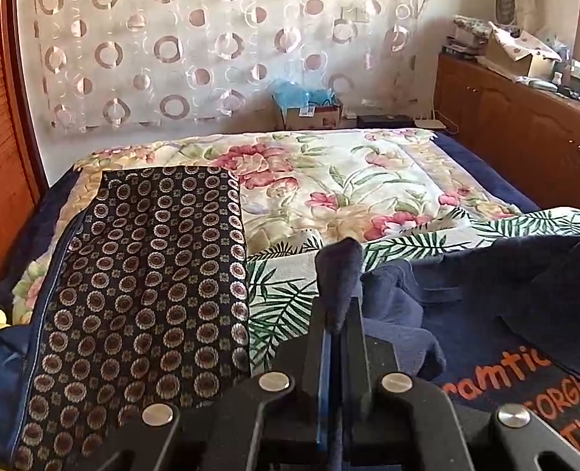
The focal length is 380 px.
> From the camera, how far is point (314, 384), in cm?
7.9
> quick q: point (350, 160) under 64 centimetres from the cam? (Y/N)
N
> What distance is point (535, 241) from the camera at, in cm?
31.8
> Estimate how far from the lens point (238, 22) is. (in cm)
164.5
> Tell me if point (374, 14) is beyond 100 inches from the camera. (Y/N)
N
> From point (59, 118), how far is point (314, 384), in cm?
213.6
